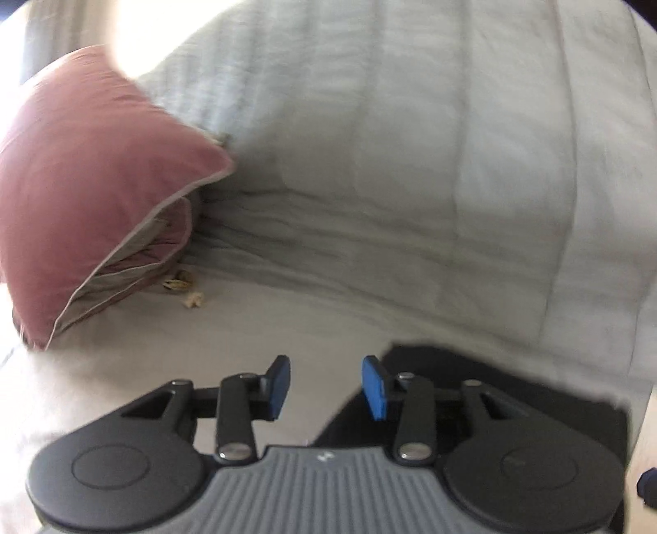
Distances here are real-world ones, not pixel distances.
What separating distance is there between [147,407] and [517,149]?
0.386m

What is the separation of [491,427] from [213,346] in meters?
0.367

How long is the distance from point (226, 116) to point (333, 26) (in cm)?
28.5

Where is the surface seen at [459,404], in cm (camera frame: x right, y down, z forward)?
(4.3, 3.7, 8.6)

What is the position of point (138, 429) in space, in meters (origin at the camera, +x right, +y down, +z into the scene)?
(-0.047, 0.036, 0.061)

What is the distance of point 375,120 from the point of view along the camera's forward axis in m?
0.363

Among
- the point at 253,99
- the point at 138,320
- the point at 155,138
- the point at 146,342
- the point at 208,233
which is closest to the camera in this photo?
the point at 155,138

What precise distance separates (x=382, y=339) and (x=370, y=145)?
249mm

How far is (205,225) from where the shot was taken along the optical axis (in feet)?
2.052

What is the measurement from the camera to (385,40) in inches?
13.55

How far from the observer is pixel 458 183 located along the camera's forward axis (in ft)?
1.033

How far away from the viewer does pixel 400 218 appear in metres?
0.384

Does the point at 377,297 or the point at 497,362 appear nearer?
the point at 497,362

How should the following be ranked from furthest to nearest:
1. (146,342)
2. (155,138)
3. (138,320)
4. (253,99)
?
(253,99) > (138,320) > (146,342) > (155,138)

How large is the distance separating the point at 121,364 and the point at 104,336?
0.103m

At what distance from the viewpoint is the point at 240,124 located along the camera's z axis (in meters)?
0.512

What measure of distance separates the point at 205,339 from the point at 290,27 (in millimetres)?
576

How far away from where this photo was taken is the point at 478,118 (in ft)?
0.963

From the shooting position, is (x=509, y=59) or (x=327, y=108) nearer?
(x=509, y=59)

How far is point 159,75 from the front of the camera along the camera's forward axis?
2.282ft

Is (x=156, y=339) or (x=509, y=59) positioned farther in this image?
(x=156, y=339)

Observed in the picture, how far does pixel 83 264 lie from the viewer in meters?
0.304

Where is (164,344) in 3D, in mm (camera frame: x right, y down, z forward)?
(-225, 78, 384)
